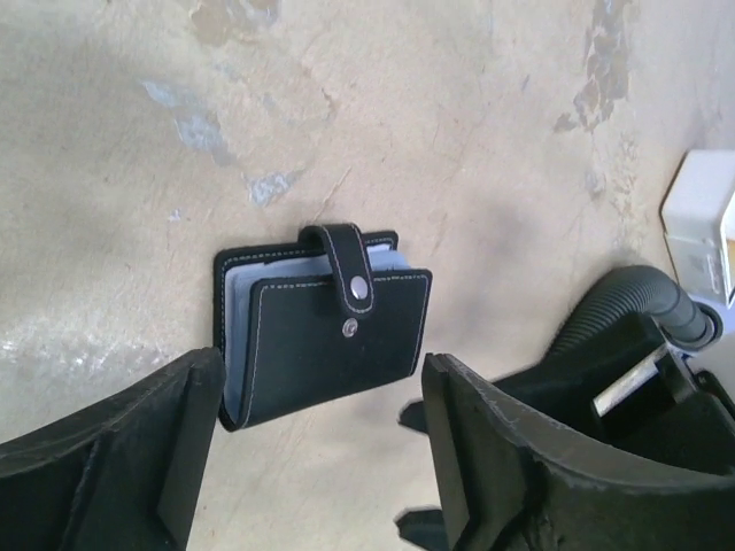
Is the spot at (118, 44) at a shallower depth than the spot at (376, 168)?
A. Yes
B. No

A.

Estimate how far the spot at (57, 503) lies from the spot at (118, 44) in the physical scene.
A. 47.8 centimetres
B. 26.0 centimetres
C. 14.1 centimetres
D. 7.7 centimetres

C.

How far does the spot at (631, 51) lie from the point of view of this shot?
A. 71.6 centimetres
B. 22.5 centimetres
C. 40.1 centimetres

C.

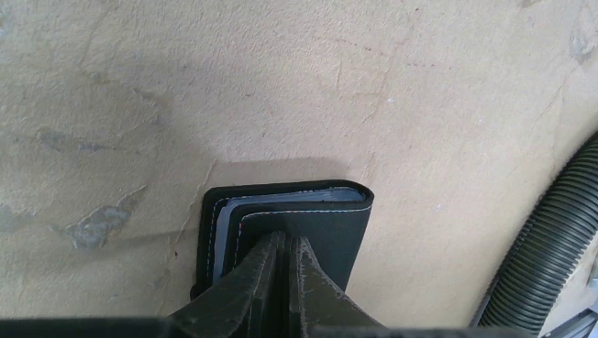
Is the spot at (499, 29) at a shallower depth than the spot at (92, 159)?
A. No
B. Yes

A.

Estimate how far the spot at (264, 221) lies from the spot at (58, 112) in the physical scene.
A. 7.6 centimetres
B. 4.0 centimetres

A.

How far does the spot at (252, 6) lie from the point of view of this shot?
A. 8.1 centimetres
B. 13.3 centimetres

B.

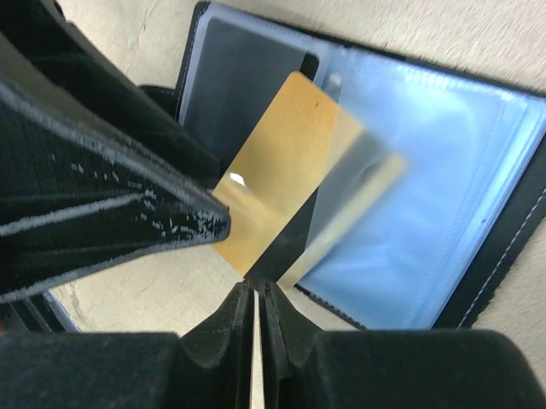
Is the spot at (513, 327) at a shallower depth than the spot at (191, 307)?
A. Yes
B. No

A.

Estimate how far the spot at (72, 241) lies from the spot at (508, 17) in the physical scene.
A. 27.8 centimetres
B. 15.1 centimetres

B.

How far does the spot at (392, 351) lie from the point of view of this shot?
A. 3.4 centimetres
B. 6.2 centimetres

A.

